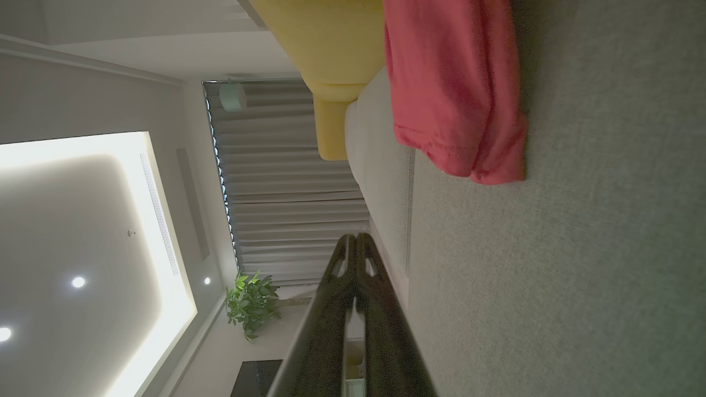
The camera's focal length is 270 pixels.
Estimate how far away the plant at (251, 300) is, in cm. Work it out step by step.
Real size ≈ 69.3 cm
Edge pixels: (228, 321), (271, 284)
Size in the image = √((271 - 228)² + (321 - 284)²) = 57 px
Depth = focal length · real size / size in the image = 270 · 69.3 / 57 = 328.3 cm
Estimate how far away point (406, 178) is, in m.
0.578
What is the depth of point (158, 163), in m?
2.866
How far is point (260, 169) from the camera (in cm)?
370.6
